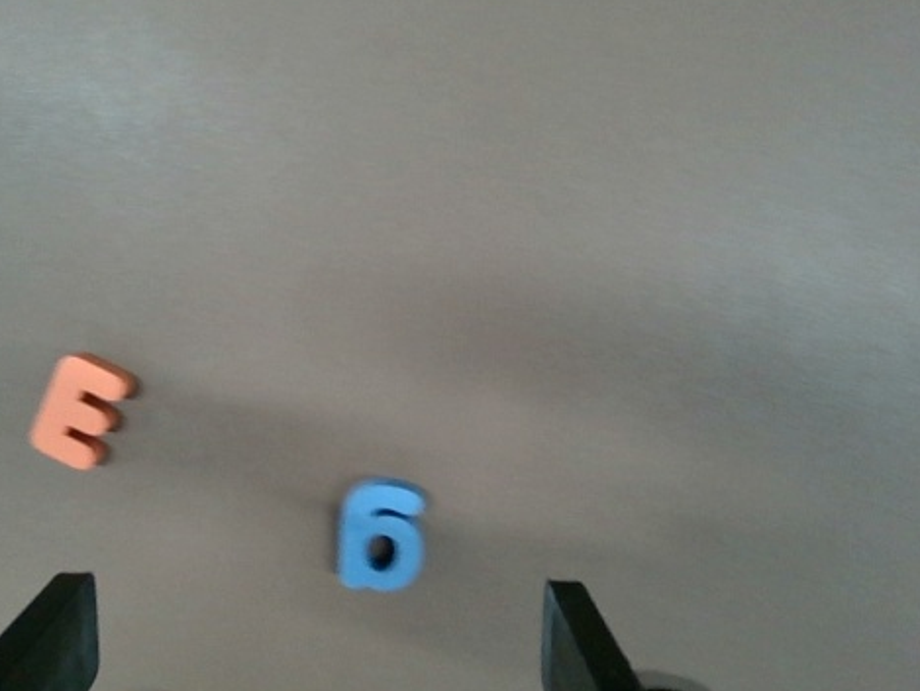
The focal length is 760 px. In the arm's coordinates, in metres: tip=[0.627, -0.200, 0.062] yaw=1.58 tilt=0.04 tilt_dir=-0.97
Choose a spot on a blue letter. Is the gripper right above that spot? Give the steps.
Blue letter: pixel (377, 536)
Going straight down, the gripper lands at: (341, 517)
Gap right in the image ≈ 0.010 m
Gap up in the image ≈ -0.009 m
Image right, in the arm's axes = (cos(yaw), sin(yaw)) = (cos(1.58), sin(1.58)) = (-0.009, 1.000)
Image up, in the arm's axes = (-sin(yaw), cos(yaw)) = (-1.000, -0.009)
Move = gap right × image right + gap up × image up = 0.010 × (-0.009, 1.000) + (-0.009) × (-1.000, -0.009) = (0.009, 0.010) m
Goal = tip + move = (0.627, -0.200) + (0.009, 0.010) = (0.636, -0.190) m
Distance to move = √(0.009² + 0.010²) = 0.013 m
Lined up (within 0.02 m)? 0.013 < 0.02, so yes
